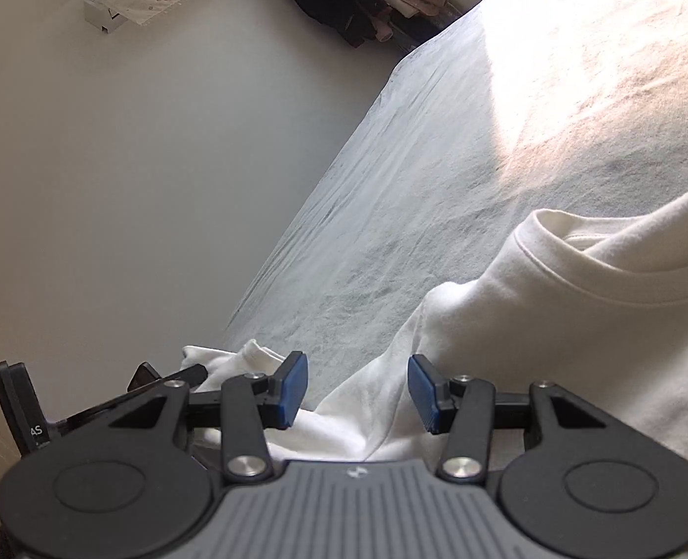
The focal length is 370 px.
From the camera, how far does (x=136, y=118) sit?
4.913 feet

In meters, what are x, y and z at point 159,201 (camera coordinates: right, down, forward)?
(-0.872, -0.364, 1.547)

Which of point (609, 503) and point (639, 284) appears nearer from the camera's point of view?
point (609, 503)

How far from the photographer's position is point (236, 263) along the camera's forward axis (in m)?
1.690

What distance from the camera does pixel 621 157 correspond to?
0.161 metres

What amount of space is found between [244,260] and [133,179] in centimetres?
68.1

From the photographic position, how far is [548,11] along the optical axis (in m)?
0.378

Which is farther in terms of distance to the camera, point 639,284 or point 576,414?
point 639,284

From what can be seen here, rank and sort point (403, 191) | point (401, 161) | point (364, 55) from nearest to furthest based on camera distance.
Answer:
1. point (403, 191)
2. point (401, 161)
3. point (364, 55)

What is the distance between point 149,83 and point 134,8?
553 millimetres

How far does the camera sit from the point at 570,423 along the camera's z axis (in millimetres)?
68

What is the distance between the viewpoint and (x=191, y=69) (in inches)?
64.02

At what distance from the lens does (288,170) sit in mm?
1838

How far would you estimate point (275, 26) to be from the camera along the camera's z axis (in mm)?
1872

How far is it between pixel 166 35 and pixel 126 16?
0.294 metres

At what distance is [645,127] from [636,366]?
0.505 feet

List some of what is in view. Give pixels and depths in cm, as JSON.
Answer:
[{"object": "white T-shirt", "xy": [599, 318], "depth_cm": 10.5}]

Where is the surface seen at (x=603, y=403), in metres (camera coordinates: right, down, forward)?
(0.090, 0.044, 0.099)
